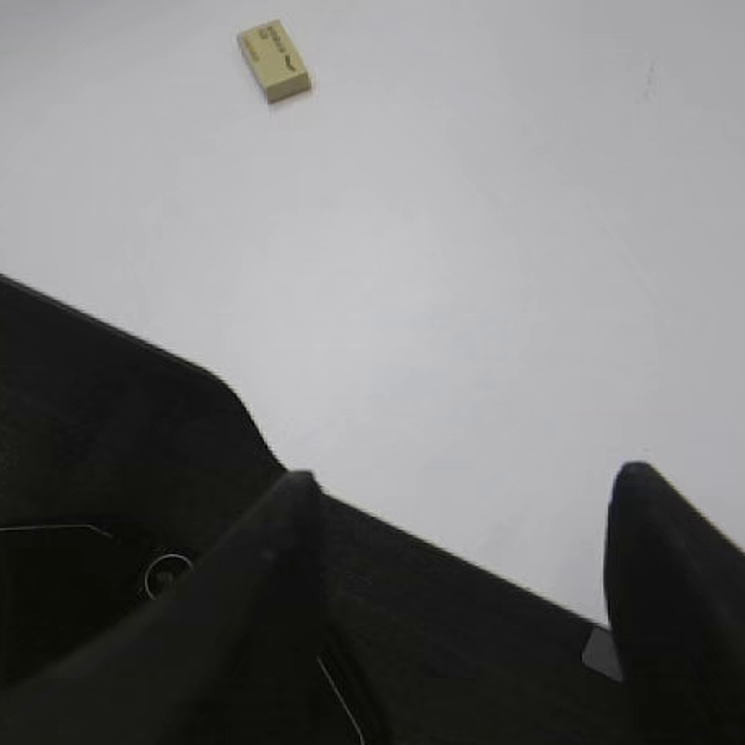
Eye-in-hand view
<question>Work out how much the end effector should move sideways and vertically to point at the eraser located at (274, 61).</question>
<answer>8.1 centimetres left, 4.7 centimetres up</answer>
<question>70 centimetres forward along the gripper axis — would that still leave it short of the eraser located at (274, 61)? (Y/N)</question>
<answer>N</answer>
